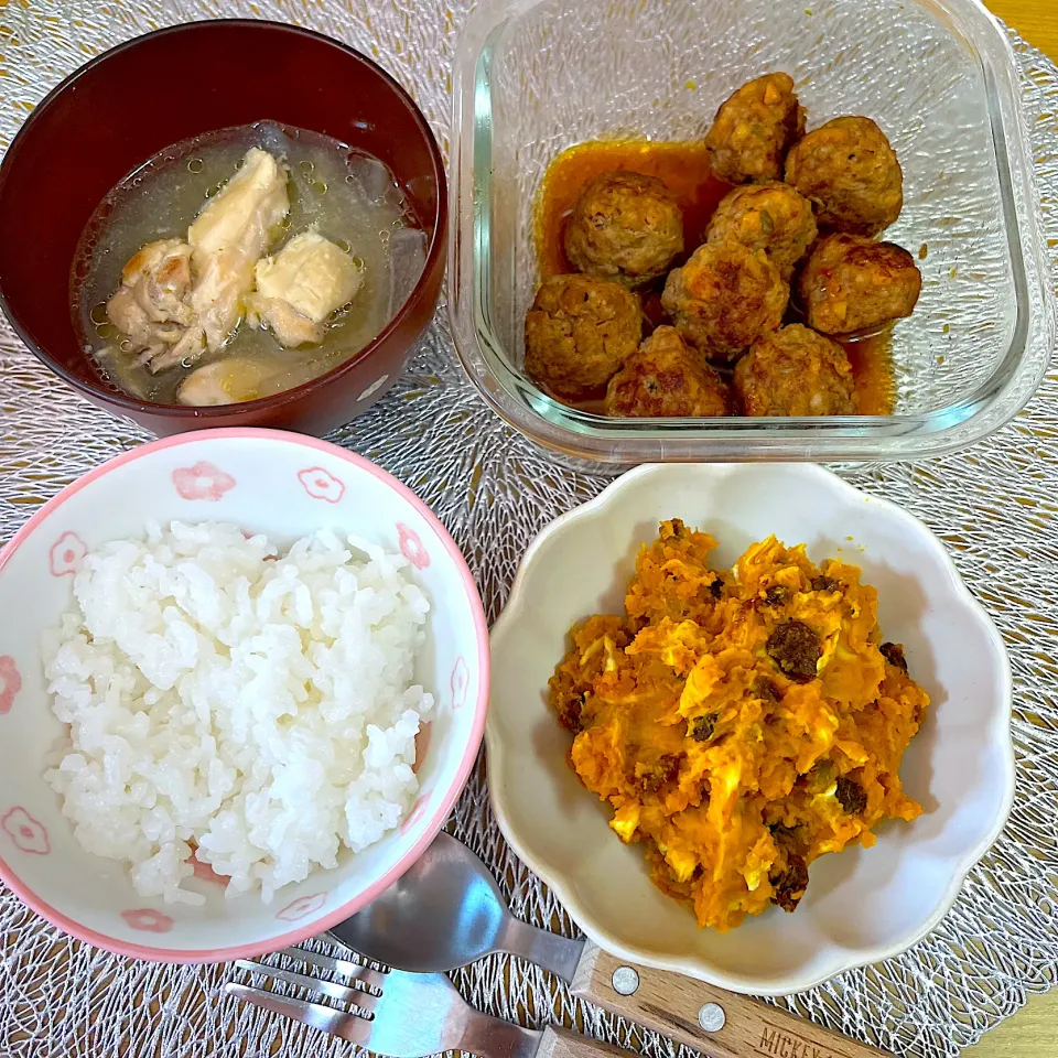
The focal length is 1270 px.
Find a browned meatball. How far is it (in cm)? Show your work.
Pixel: (725, 299)
Opposite edges: (668, 312), (785, 283)
Span in pixels = √((785 - 668)² + (312 - 283)²) = 121 px
Real span ≈ 3.1 cm
Distance = focal length × real span / span in pixels = 1270 × 3.1 / 121 = 32.5 cm
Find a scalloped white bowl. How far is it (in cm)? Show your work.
Pixel: (839, 883)
Opposite edges: (526, 561), (962, 878)
Span in pixels = √((962 - 526)² + (878 - 561)²) = 539 px
Real span ≈ 12.8 cm
Distance = focal length × real span / span in pixels = 1270 × 12.8 / 539 = 30.2 cm
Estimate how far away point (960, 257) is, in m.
0.349
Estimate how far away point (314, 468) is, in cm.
29.0
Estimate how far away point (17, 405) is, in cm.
34.6
